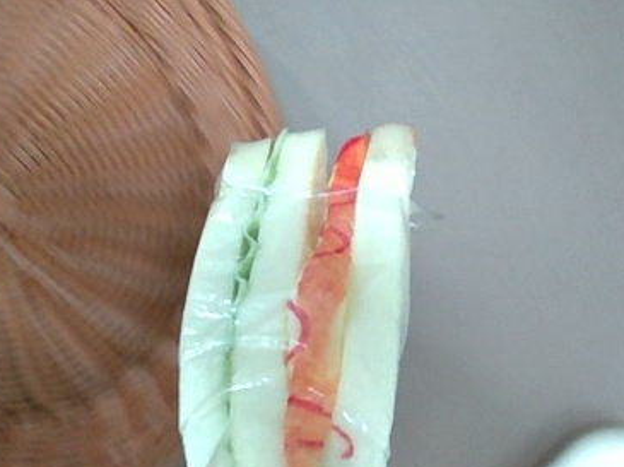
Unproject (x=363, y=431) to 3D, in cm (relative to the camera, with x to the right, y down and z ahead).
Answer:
(1.0, 4.0, 13.0)

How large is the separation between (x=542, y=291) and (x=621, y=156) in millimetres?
77

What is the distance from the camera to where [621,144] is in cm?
32.8

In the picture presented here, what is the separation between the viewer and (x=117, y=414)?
31.8cm

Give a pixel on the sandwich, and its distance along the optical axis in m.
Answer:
[296,372], 0.133 m

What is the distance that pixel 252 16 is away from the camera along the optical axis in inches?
12.56

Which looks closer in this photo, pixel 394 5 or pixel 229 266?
pixel 229 266

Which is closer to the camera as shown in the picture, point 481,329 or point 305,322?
point 305,322

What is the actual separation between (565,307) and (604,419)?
69 millimetres

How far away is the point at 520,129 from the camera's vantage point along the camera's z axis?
1.074ft

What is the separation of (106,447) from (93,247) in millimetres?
96

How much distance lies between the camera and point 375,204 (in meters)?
0.15

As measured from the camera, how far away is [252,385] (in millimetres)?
132

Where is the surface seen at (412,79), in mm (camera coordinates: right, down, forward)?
(48, -73, 324)

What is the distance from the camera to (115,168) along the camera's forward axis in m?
0.32

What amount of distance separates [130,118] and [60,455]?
163 millimetres

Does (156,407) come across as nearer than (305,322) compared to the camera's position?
No

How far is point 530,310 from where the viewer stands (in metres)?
0.34
